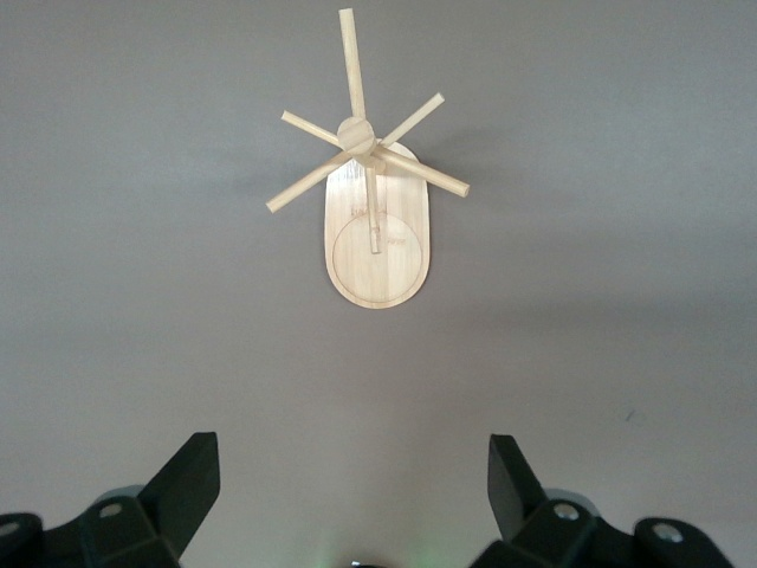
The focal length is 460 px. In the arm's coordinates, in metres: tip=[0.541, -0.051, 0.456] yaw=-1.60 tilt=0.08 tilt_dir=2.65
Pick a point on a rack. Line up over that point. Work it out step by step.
Rack: at (373, 226)
Going straight down, the gripper lands at: (386, 282)
Gap right in the image ≈ -0.007 m
Gap up in the image ≈ 0.077 m
Image right, in the arm's axes = (cos(yaw), sin(yaw)) = (cos(-1.60), sin(-1.60)) = (-0.029, -1.000)
Image up, in the arm's axes = (-sin(yaw), cos(yaw)) = (1.000, -0.029)
Move = gap right · image right + gap up · image up = -0.007 · (-0.029, -1.000) + 0.077 · (1.000, -0.029) = (0.077, 0.005) m
New position = tip + move = (0.541, -0.051) + (0.077, 0.005) = (0.618, -0.046) m
Length of the move = √(0.077² + 0.005²) = 0.077 m
Lined up before moving (within 0.02 m)? 0.077 ≥ 0.02, so no
